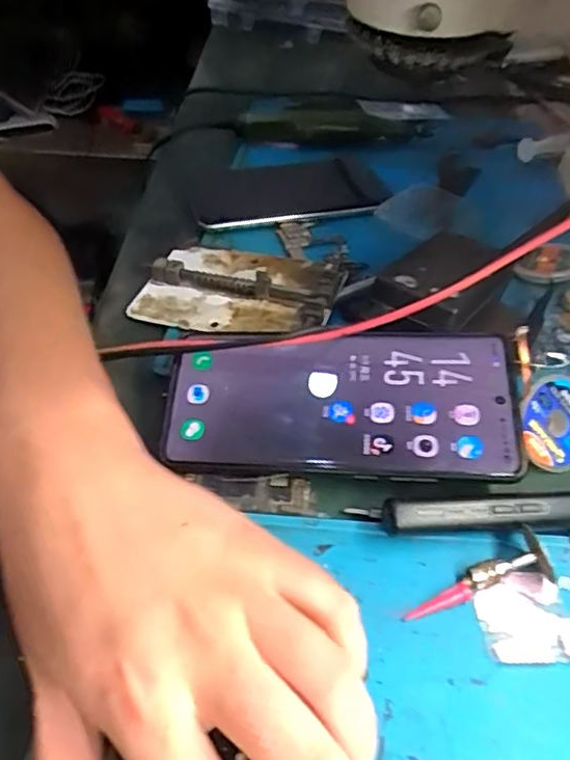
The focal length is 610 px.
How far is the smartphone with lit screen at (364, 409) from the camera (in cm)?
29.5
